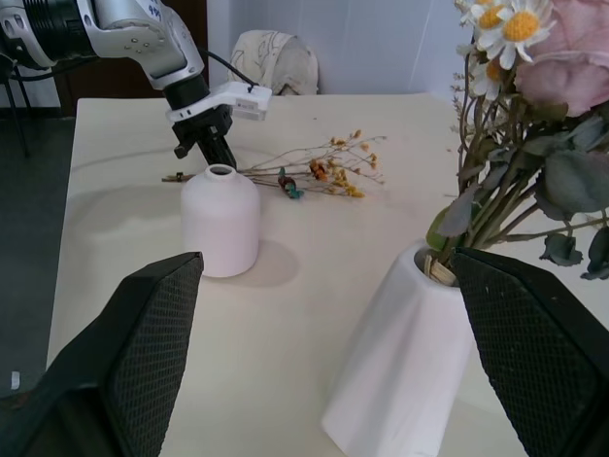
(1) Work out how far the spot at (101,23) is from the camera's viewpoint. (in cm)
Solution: About 32.5 cm
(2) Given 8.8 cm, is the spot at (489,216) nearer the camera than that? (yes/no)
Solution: No
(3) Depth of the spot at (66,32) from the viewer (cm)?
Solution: About 32.1 cm
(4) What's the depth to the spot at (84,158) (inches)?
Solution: About 19.6 in
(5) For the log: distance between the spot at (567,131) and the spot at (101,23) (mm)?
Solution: About 359 mm
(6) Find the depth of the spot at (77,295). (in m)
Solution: About 0.315 m
